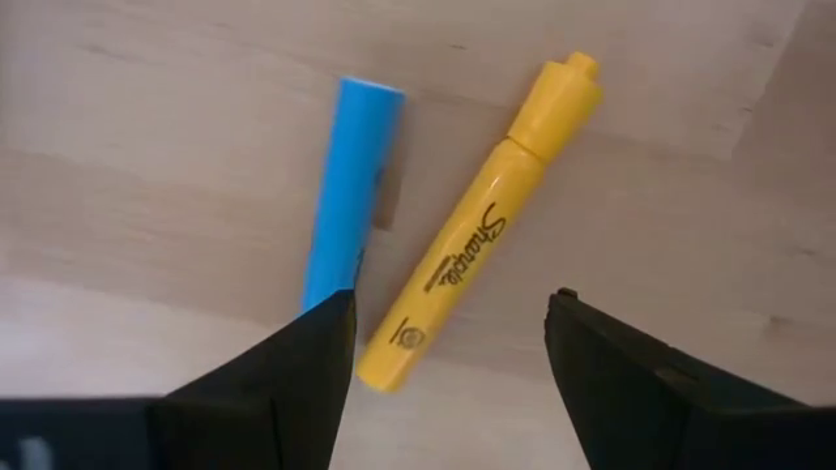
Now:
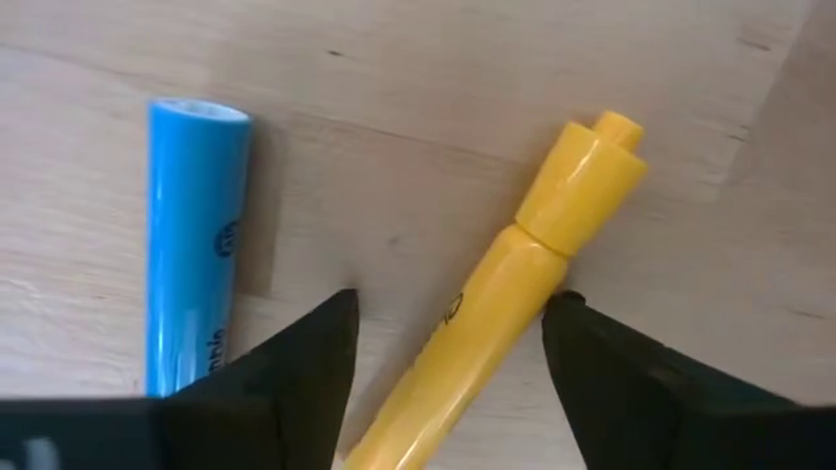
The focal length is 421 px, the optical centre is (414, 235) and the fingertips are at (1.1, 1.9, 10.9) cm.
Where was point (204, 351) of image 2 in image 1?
[353, 265]
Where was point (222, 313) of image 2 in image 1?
[365, 238]
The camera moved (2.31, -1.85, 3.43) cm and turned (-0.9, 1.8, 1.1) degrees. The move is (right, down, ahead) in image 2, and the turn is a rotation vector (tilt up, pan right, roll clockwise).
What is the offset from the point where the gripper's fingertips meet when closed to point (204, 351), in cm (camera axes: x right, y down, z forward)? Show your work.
Match in image 1: (353, 265)
Lens distortion: small
With the camera's turn undone = (353, 265) rotated by (0.9, -1.8, -1.1) degrees = (340, 260)
Disparity in x = 340 - 204 = 136 px
Pixels from centre = 340 - 414 = -74 px
Depth = (focal length * move right - pixels from centre * move ahead) / disparity = (421 * 2.31 - (-74) * 3.43) / 136 = (972.51 - (-253.82)) / 136 = 1226.33 / 136 = 9.0 cm
Right of the camera = (x - centre x) * depth / focal length = (204 - 414) * 9.0 / 421 = -4.5 cm
Down from the camera = (y - centre y) * depth / focal length = (351 - 235) * 9.0 / 421 = 2.5 cm
Offset = (right, down, depth) - fingertips = (-4.5, 2.5, 9.0) - (1.1, 1.9, 10.9) = (-5.6, 0.6, -1.9) cm
Would the fingertips close on that exact spot? no
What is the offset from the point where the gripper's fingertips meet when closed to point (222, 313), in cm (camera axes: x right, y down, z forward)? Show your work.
Match in image 1: (365, 238)
Lens distortion: small
With the camera's turn undone = (365, 238) rotated by (0.9, -1.8, -1.1) degrees = (352, 232)
Disparity in x = 352 - 222 = 130 px
Pixels from centre = 352 - 414 = -62 px
Depth = (focal length * move right - pixels from centre * move ahead) / disparity = (421 * 2.31 - (-62) * 3.43) / 130 = (972.51 - (-212.66)) / 130 = 1185.17 / 130 = 9.1 cm
Right of the camera = (x - centre x) * depth / focal length = (222 - 414) * 9.1 / 421 = -4.2 cm
Down from the camera = (y - centre y) * depth / focal length = (313 - 235) * 9.1 / 421 = 1.7 cm
Offset = (right, down, depth) - fingertips = (-4.2, 1.7, 9.1) - (1.1, 1.9, 10.9) = (-5.3, -0.2, -1.8) cm
Would the fingertips close on that exact spot? no
